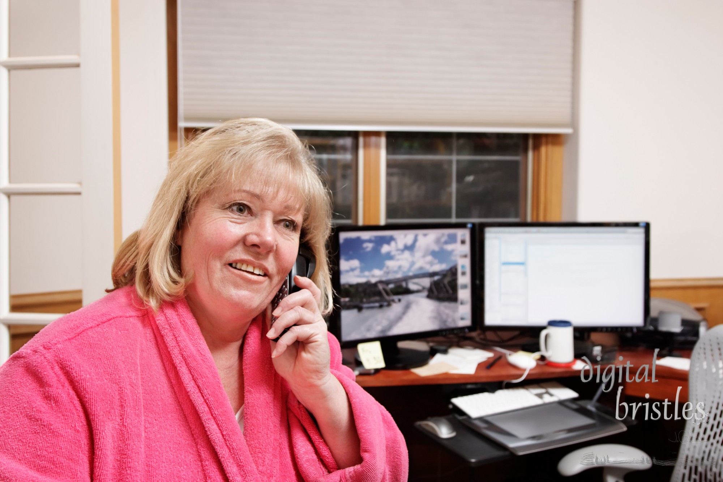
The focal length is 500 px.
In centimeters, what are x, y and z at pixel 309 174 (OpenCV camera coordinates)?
(-11, -14, 103)

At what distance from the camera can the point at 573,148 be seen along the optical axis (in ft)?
7.71

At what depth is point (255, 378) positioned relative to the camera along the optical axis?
3.27 feet

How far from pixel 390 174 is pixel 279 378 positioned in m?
1.52

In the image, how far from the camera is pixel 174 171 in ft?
3.13

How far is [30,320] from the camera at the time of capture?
157 cm

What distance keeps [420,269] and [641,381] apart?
86cm

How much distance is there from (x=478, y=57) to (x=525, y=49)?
0.76 ft

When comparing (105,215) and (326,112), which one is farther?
(326,112)

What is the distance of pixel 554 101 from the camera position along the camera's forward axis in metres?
2.33

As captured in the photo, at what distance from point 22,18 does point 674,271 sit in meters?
2.84

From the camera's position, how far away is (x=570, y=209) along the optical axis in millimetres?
2371

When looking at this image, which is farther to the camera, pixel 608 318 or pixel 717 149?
pixel 717 149

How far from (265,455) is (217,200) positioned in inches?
19.3

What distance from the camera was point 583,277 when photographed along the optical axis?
1969 mm

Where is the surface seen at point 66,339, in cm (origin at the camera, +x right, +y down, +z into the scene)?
(-48, 16, 80)

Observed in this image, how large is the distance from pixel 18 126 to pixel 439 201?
1729 millimetres

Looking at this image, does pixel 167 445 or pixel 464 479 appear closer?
pixel 167 445

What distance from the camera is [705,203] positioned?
2396 mm

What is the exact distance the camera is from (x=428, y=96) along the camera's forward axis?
2.23 meters

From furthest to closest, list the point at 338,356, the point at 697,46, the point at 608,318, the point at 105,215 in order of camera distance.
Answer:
the point at 697,46 → the point at 608,318 → the point at 105,215 → the point at 338,356

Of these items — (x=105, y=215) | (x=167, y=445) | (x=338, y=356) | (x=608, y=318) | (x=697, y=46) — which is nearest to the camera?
(x=167, y=445)

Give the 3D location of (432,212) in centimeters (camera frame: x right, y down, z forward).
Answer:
(35, -14, 246)
